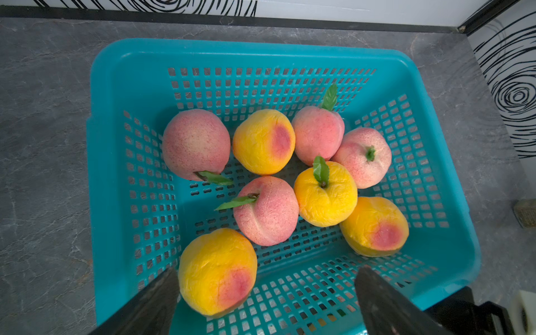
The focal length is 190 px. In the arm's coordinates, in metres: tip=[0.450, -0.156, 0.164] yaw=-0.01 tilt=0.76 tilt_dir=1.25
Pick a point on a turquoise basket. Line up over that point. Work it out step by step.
Turquoise basket: pixel (153, 78)
Going straight down, the gripper lands at: (239, 249)
Error right in the image ≈ -0.086 m
Error up in the image ≈ 0.143 m
Image right, in the arm's axes = (cos(yaw), sin(yaw)) = (cos(-0.01), sin(-0.01)) = (1.000, -0.010)
Image up, in the arm's axes = (-sin(yaw), cos(yaw)) = (0.010, 1.000)
Move = error right × image right + error up × image up = -0.086 × (1.000, -0.010) + 0.143 × (0.010, 1.000) = (-0.085, 0.144) m
New position = tip + move = (0.450, -0.156) + (-0.085, 0.144) = (0.365, -0.012) m
Length of the move = √((-0.085)² + 0.144²) = 0.167 m
Lined up before the move (within 0.02 m)? 0.167 ≥ 0.02, so no
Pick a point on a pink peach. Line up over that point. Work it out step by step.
Pink peach: pixel (196, 141)
Going straight down, the gripper lands at: (239, 249)
Error right in the image ≈ -0.046 m
Error up in the image ≈ 0.094 m
Image right, in the arm's axes = (cos(yaw), sin(yaw)) = (cos(-0.01), sin(-0.01)) = (1.000, -0.010)
Image up, in the arm's axes = (-sin(yaw), cos(yaw)) = (0.010, 1.000)
Move = error right × image right + error up × image up = -0.046 × (1.000, -0.010) + 0.094 × (0.010, 1.000) = (-0.045, 0.094) m
New position = tip + move = (0.450, -0.156) + (-0.045, 0.094) = (0.405, -0.062) m
Length of the move = √((-0.045)² + 0.094²) = 0.104 m
Lined up before the move (within 0.02 m)? 0.104 ≥ 0.02, so no
